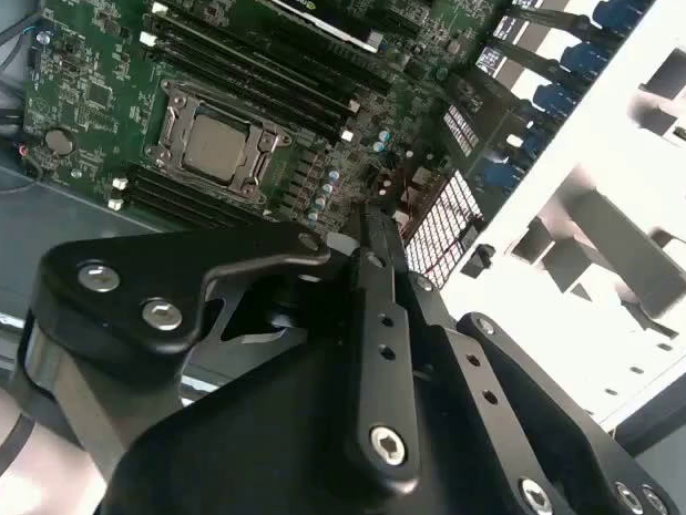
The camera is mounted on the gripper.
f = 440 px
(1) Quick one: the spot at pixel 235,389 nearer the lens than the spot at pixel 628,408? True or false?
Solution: True
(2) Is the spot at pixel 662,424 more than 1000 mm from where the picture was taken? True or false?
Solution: True
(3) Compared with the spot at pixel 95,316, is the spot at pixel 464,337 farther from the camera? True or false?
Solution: True
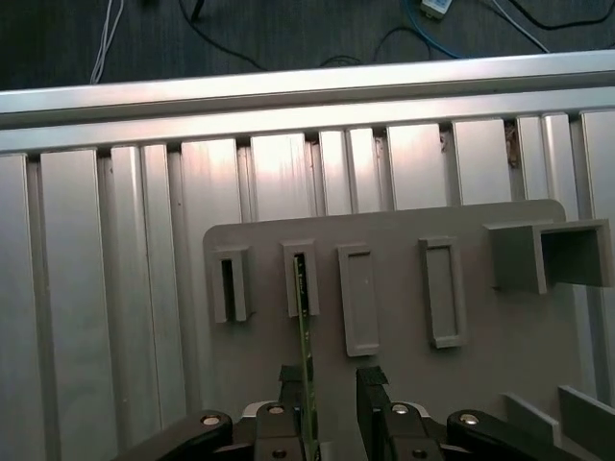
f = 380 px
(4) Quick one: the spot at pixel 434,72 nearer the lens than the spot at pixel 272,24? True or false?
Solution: True
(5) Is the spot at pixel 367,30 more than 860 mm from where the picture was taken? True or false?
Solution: True
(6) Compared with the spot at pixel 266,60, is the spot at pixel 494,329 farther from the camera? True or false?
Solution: False
